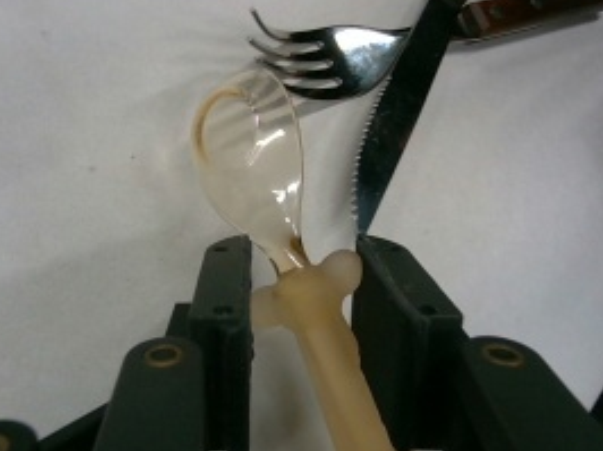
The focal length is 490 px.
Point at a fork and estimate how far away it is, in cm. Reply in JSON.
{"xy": [332, 62], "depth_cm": 15.2}
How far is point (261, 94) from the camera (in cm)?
10.9
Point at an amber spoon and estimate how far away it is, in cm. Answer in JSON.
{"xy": [248, 146], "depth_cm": 10.5}
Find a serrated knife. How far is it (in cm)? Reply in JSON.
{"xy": [397, 107], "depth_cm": 15.0}
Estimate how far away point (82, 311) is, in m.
0.108
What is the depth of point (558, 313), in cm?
16.6
